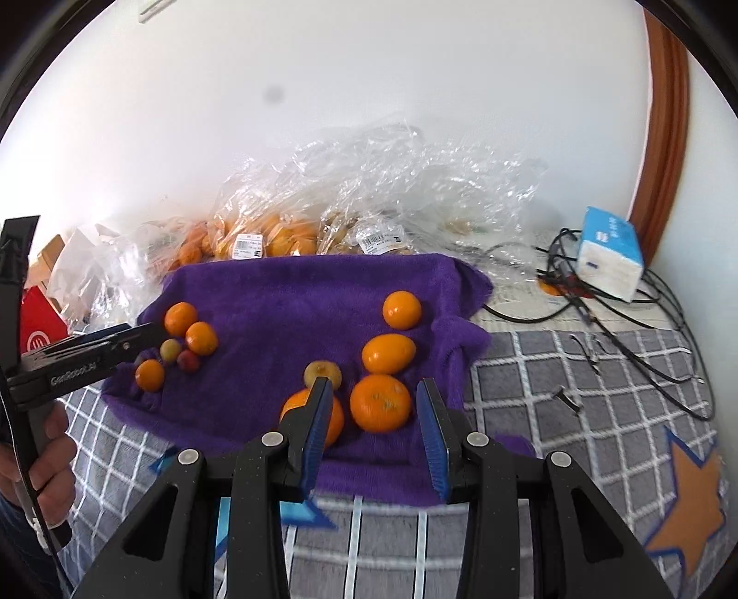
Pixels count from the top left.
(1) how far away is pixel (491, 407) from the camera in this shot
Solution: 7.7 inches
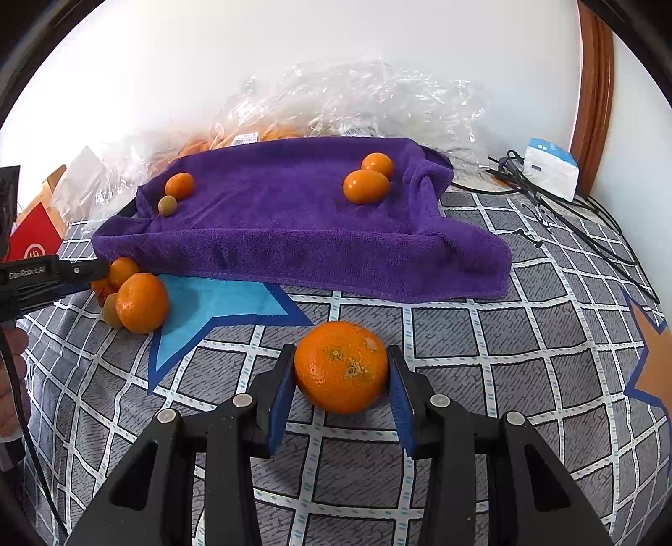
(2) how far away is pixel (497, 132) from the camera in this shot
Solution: 13.9 inches
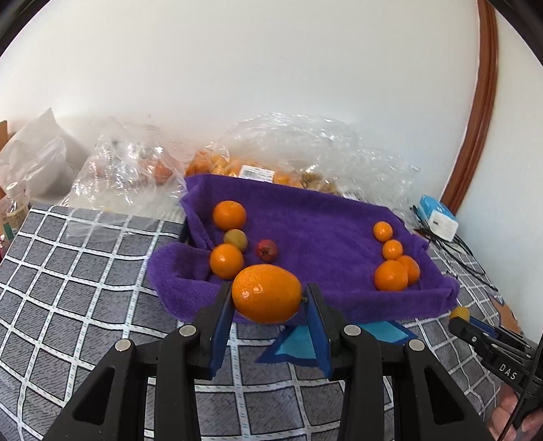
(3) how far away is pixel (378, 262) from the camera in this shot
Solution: 10.8 inches
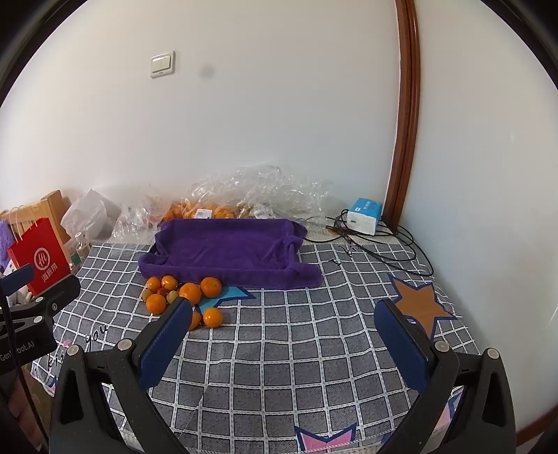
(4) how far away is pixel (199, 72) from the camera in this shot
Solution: 18.7 inches
